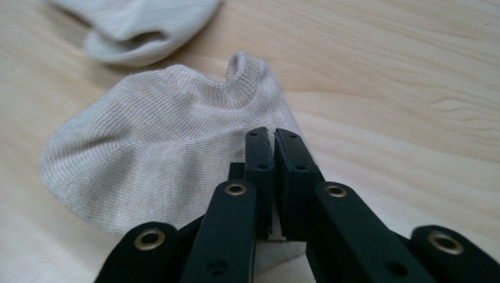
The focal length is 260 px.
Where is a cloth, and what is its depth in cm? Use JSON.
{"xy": [136, 159], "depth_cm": 9.4}
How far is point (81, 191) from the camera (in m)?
0.085
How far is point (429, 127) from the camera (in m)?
0.136
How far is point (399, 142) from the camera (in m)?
0.130
